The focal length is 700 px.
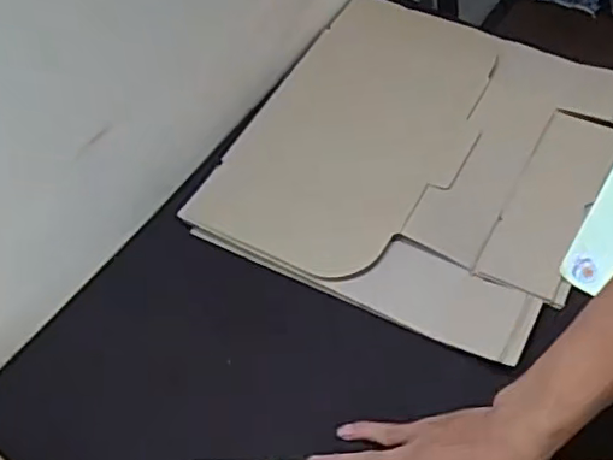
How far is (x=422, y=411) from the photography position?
1.837ft

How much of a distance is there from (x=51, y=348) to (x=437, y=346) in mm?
336

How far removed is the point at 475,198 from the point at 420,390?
7.47 inches

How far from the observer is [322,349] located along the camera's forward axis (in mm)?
617

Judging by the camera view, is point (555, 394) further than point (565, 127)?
No

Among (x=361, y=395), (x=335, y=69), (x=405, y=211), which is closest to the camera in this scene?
(x=361, y=395)

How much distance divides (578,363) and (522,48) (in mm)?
420

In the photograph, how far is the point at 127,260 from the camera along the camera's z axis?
70.1 cm

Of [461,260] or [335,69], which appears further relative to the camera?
[335,69]

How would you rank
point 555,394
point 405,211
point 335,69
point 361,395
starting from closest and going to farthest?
point 555,394, point 361,395, point 405,211, point 335,69

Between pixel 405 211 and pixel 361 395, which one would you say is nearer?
pixel 361 395

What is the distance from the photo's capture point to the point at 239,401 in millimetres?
606

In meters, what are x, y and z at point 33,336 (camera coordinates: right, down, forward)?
(-0.240, 0.094, 0.693)

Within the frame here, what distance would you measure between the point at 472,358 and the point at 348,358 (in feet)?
0.34

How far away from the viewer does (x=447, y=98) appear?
2.320ft

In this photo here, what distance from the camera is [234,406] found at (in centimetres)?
60.5

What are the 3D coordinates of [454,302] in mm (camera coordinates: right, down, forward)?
(132, 64, 610)

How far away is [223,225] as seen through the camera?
69.0cm

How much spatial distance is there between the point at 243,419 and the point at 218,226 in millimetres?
185

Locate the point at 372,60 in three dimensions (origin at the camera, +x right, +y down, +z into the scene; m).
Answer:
(0.072, -0.181, 0.737)

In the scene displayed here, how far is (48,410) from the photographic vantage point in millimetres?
620

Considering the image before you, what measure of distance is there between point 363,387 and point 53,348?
0.27 meters

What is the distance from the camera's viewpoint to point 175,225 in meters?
0.71
